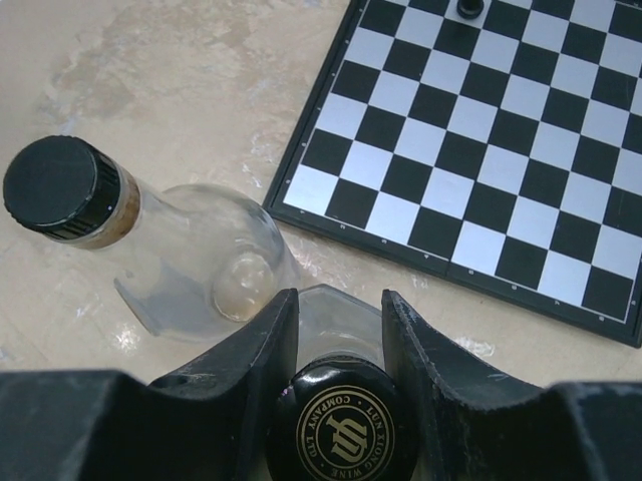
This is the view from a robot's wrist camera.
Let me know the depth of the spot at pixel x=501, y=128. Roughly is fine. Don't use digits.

Fourteen inches.

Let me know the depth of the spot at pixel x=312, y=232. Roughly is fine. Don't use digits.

Fifteen inches.

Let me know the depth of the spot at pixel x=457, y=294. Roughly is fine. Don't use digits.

Fourteen inches.

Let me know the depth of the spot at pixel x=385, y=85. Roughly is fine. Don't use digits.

Fifteen inches.

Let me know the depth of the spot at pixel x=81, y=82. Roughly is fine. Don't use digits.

Seventeen inches.

